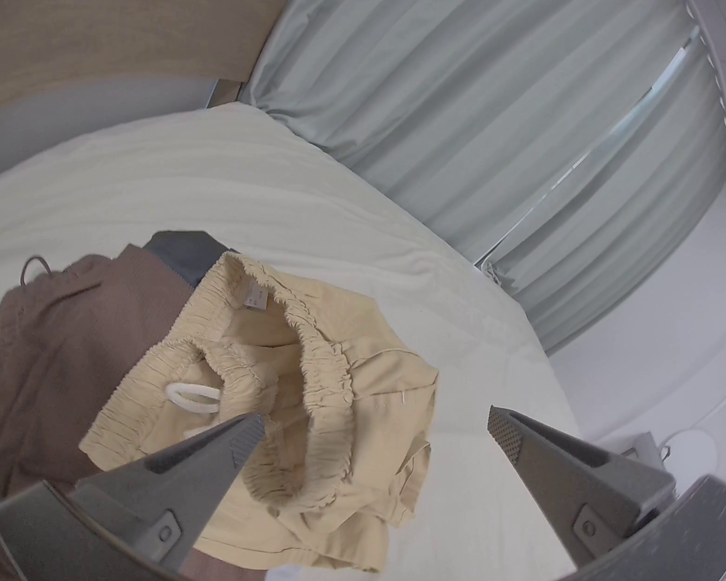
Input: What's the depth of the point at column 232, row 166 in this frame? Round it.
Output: 43 cm
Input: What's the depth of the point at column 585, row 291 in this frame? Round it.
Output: 135 cm
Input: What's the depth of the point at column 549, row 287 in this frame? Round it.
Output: 140 cm
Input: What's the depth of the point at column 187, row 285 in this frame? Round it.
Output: 18 cm
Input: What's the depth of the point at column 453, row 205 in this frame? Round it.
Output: 110 cm
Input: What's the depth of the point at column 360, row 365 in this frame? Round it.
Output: 14 cm
